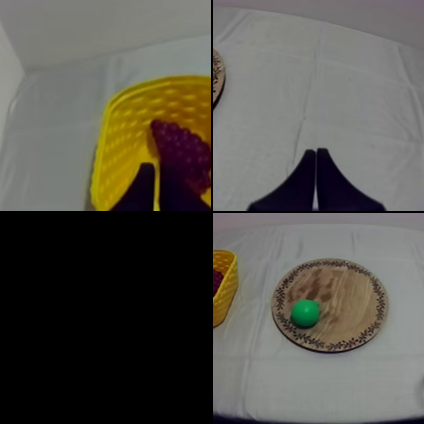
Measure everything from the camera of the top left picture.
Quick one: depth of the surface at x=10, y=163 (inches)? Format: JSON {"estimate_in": 22.4}
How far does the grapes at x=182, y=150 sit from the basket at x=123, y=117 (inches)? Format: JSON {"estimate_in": 3.9}
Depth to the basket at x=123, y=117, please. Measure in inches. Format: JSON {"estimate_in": 16.7}
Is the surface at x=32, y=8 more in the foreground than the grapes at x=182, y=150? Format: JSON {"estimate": false}
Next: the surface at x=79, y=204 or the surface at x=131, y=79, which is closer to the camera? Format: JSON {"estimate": "surface at x=79, y=204"}
